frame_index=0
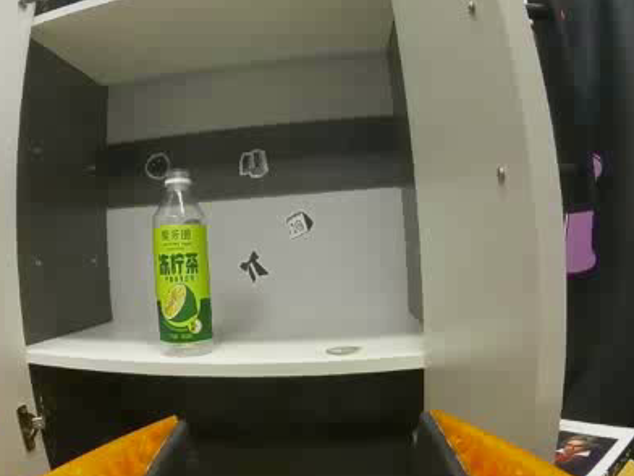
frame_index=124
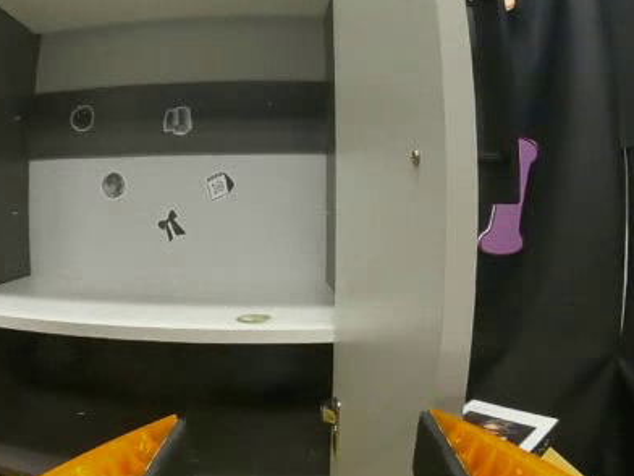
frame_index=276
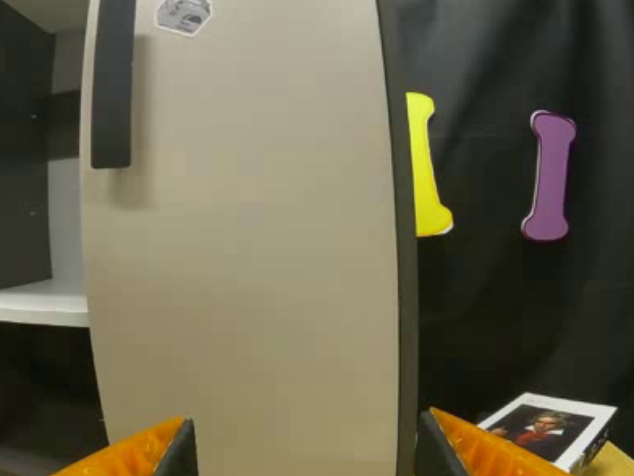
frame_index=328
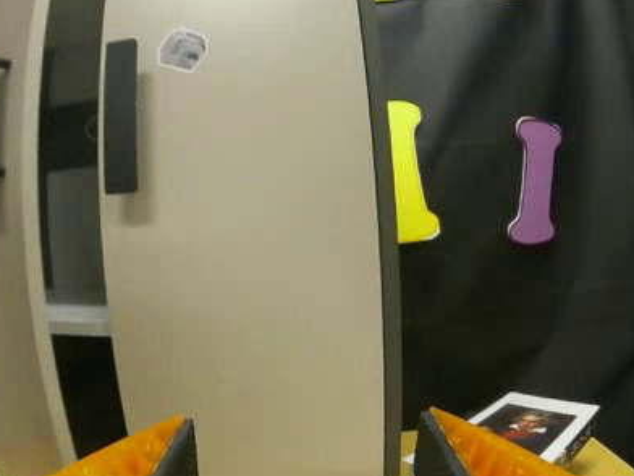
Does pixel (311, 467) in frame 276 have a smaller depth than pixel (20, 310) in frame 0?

Yes.

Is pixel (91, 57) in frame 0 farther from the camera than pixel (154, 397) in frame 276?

Yes.

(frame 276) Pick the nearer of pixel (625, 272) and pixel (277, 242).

Pixel (277, 242).

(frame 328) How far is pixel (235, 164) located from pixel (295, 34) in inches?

About 5.0 inches.

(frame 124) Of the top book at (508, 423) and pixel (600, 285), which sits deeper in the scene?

Pixel (600, 285).

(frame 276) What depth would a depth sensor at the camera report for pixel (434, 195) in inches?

About 32.1 inches.

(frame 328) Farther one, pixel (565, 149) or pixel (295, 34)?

Pixel (565, 149).

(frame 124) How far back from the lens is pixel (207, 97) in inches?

About 27.1 inches.

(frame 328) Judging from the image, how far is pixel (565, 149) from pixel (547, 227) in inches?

About 7.2 inches.

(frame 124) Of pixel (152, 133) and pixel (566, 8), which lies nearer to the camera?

Pixel (152, 133).

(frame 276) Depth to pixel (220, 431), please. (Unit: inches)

About 12.7 inches.

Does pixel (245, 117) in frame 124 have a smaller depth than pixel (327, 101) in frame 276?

No.

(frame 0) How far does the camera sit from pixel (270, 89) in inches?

About 29.9 inches.

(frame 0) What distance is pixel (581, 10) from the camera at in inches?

About 34.5 inches.

